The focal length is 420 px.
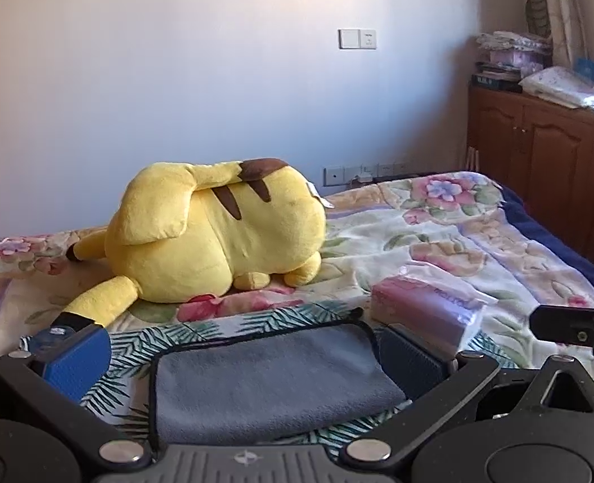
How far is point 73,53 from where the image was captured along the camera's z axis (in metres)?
1.322

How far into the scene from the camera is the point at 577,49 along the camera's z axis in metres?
1.374

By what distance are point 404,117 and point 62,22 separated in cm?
150.0

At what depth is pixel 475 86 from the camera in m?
1.762

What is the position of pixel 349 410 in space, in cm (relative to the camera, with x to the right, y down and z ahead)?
(6.1, 18.5, 43.6)

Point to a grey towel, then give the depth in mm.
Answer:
(273, 382), 486 mm

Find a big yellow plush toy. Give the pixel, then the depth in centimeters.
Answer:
(216,247), 68.0 centimeters

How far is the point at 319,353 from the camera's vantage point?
53.2cm

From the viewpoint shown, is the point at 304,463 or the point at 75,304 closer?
the point at 304,463

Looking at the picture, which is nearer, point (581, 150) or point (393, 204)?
point (393, 204)

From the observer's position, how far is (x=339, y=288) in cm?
73.5

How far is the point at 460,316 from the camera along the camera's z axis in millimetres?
516

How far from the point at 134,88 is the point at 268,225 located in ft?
3.628

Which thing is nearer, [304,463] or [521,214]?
[304,463]

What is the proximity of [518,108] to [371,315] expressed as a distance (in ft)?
4.522

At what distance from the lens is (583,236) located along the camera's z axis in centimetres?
129.0

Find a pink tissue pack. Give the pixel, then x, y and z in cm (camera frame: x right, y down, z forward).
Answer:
(424,320), at (17.5, 10.7, 54.6)

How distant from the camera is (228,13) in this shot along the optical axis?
1432 mm

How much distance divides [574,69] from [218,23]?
4.932 ft

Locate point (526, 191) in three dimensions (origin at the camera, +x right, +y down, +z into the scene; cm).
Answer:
(97.3, -20.2, 156.7)
